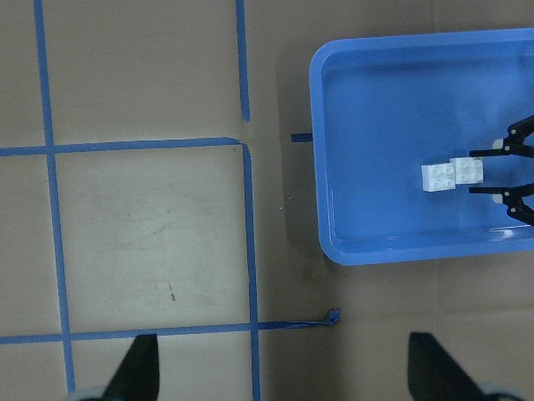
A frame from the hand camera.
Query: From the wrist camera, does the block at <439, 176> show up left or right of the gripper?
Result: right
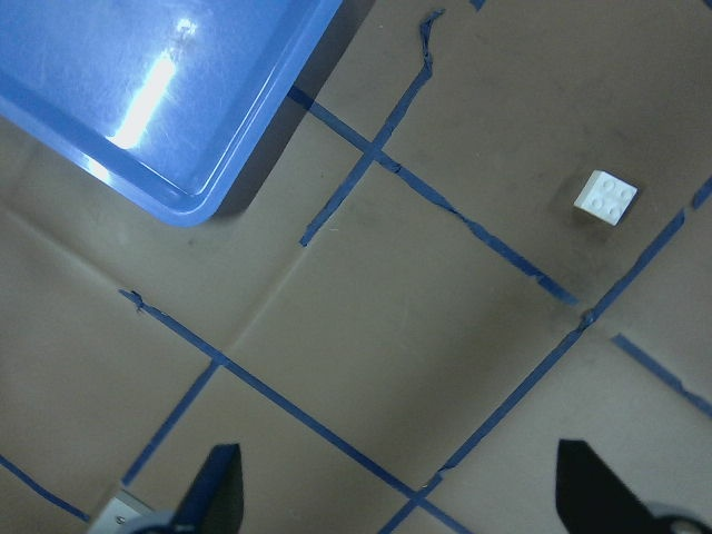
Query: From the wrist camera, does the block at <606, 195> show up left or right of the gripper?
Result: right
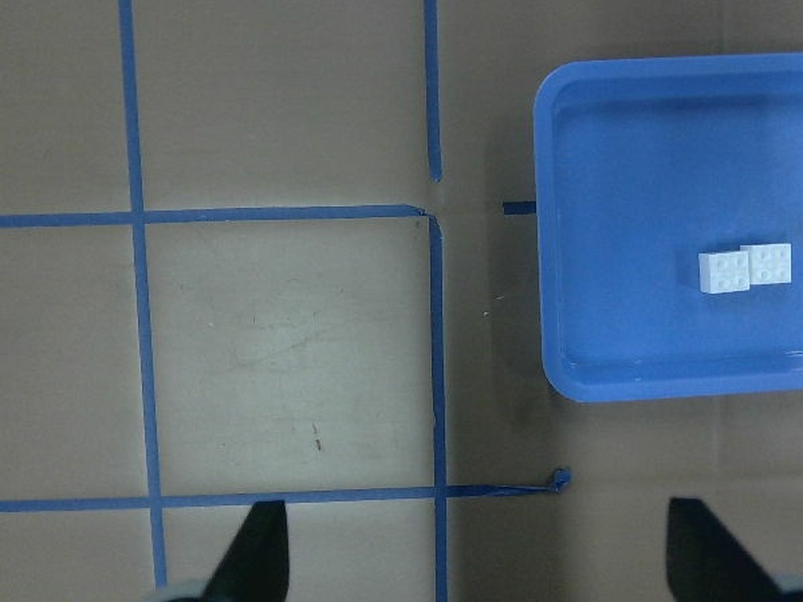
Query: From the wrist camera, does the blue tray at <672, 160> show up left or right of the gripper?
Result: right
